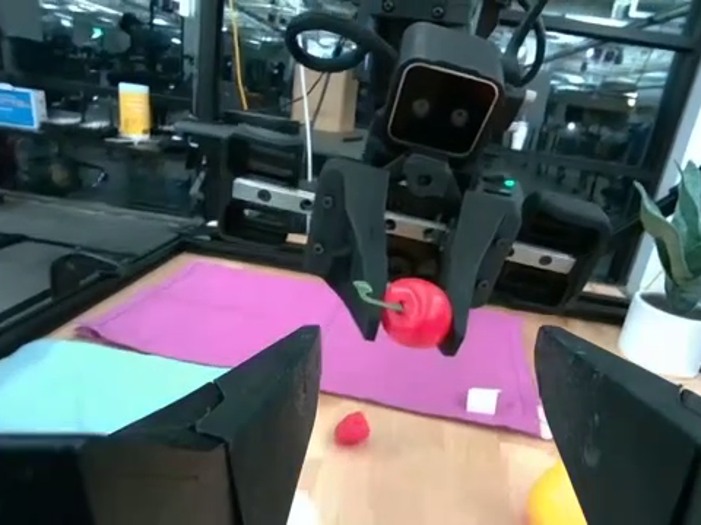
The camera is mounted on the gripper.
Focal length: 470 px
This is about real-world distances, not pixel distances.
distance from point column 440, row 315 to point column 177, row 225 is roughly 3.46 metres
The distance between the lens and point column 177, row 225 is 3.39 metres.
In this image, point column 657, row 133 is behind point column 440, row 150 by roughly 2.97 metres.
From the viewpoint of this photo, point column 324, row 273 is 0.23 metres away.
